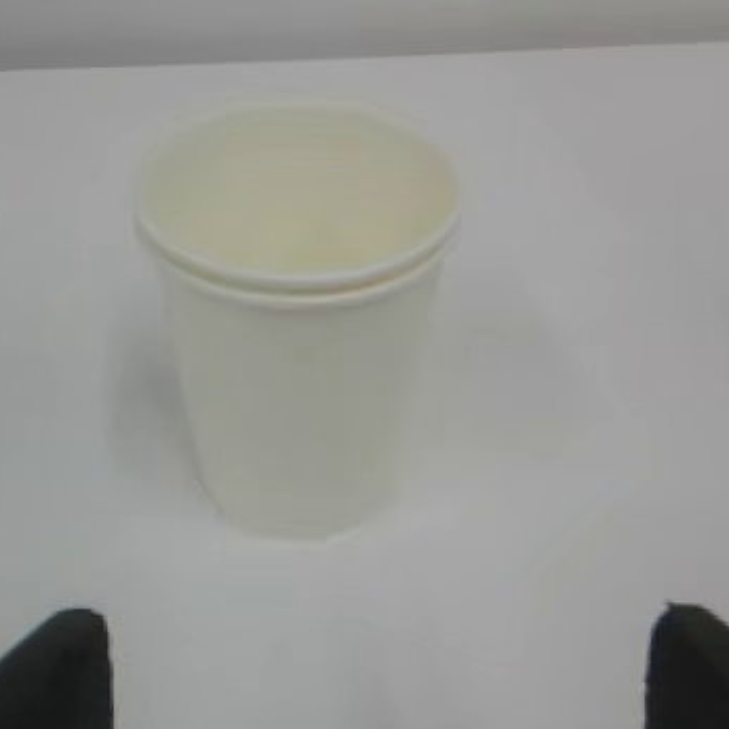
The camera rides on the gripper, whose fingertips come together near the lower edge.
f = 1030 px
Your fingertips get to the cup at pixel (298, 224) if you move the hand 2cm left, 3cm up and 16cm forward.
